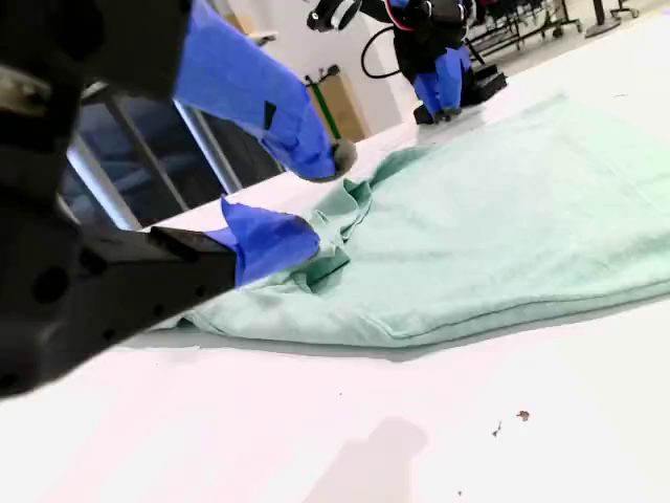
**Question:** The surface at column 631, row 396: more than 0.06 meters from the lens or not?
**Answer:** Yep.

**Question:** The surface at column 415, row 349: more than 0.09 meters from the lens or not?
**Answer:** Yep.

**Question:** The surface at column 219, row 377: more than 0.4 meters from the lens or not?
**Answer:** Nope.

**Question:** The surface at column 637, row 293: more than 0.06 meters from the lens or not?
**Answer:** Yep.

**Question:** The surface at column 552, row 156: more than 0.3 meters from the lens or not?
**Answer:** Nope.

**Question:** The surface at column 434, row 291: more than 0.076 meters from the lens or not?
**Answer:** Yep.

